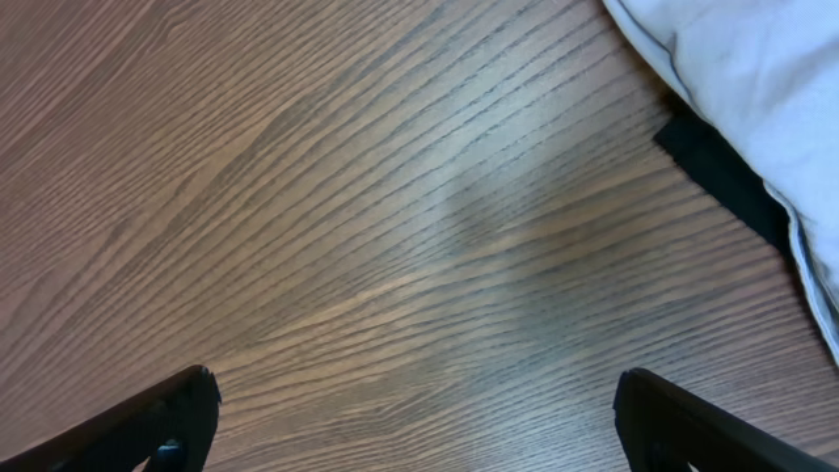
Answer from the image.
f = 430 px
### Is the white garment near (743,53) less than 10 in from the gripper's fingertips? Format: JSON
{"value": true}

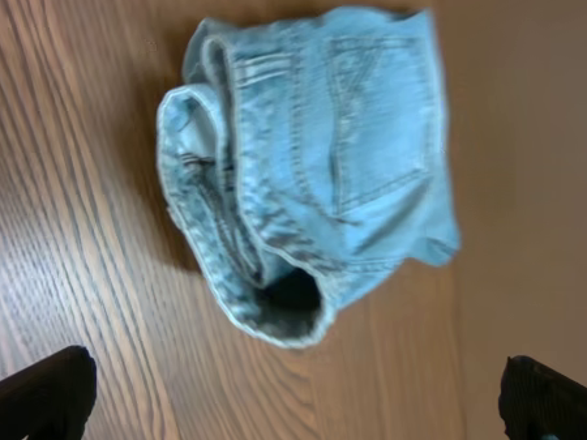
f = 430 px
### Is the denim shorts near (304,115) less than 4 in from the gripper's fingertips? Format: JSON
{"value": false}

